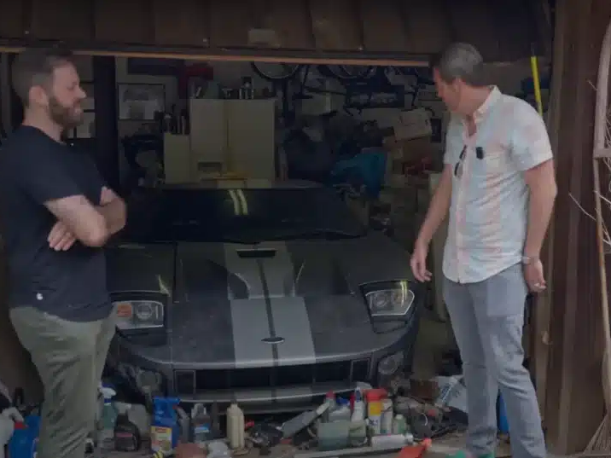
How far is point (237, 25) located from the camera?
3.53 meters

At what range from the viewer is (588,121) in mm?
3397

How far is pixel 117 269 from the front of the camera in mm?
4225

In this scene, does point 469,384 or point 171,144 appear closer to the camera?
point 469,384

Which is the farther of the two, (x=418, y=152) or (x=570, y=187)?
(x=418, y=152)

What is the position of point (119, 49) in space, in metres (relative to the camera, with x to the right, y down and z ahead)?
(-0.80, -0.77, 3.40)

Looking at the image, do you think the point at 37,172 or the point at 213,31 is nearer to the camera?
the point at 37,172

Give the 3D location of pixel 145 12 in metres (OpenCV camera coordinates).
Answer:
(-0.71, -0.97, 3.54)

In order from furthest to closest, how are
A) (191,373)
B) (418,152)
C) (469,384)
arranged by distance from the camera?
(418,152) > (191,373) > (469,384)

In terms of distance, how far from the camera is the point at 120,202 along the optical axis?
3016 millimetres

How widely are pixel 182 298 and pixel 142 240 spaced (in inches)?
28.7

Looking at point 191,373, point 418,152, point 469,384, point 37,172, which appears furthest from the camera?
point 418,152

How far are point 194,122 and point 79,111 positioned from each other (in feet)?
18.1

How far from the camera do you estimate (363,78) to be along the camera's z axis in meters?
9.66

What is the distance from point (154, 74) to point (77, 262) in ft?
23.3

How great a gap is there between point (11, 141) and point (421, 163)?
533 centimetres

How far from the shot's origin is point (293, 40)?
352 centimetres

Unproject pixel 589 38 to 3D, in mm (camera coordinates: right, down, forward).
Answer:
(1227, -824, 3338)

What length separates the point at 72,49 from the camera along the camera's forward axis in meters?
3.35

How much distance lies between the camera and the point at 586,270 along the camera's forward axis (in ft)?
11.4

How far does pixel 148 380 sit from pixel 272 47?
5.52 ft

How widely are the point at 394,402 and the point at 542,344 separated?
816 millimetres

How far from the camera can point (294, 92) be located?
32.0 feet
